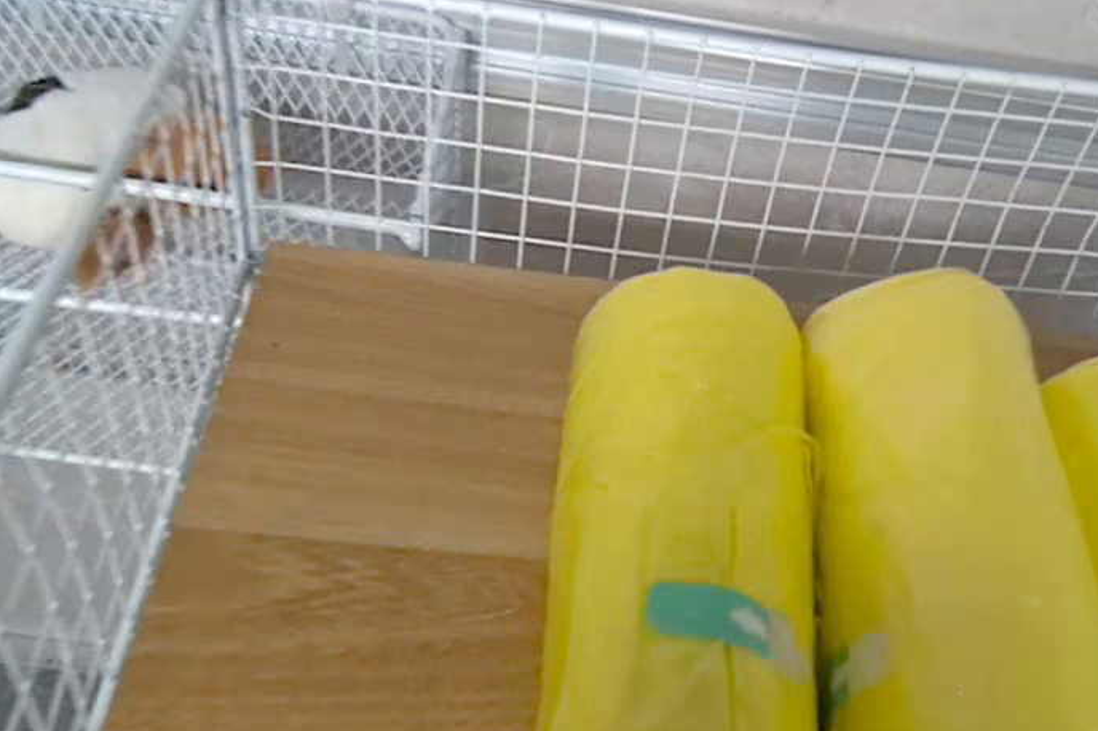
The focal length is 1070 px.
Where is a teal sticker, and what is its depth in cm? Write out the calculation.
Position in the image: (707, 613)
Edge pixels: (646, 598), (797, 640)
Size in pixels = sqrt((797 - 646)**2 + (640 - 598)**2) = 157 px
True size ~ 2.5 cm
Depth = focal length * true size / size in pixels = 1070 * 2.5 / 157 = 17.0 cm
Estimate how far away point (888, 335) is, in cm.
22.6
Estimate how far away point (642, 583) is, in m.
0.171
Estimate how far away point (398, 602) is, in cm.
21.6
